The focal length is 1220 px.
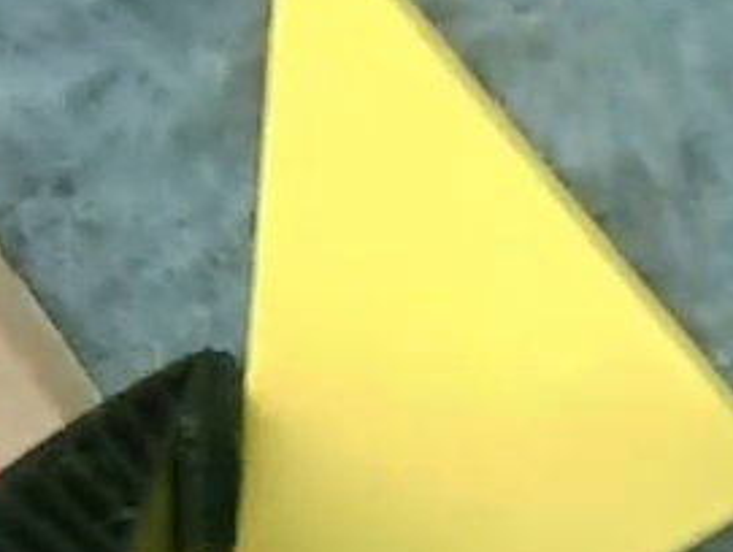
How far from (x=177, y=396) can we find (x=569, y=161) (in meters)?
0.041

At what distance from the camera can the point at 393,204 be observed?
0.345 ft

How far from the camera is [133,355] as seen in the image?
12.3cm

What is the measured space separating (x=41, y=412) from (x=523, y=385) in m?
0.045

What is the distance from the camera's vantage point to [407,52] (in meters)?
0.101

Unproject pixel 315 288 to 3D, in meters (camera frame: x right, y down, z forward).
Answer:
(-0.005, 0.001, 0.109)

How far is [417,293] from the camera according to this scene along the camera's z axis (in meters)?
0.108

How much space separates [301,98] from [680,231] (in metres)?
0.036

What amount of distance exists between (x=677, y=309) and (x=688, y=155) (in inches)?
0.58

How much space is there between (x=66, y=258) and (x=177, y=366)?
1.7 centimetres

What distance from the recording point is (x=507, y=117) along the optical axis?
108 mm

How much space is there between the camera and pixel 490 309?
0.107 metres

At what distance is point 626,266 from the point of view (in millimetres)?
109

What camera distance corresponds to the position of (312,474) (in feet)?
0.380

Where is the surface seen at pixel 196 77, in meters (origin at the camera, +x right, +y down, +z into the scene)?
(-0.016, -0.018, 0.111)

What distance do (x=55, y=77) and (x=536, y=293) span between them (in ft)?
0.159

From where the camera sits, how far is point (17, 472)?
3.95 inches

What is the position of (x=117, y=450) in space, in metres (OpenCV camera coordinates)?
(-0.021, 0.015, 0.105)
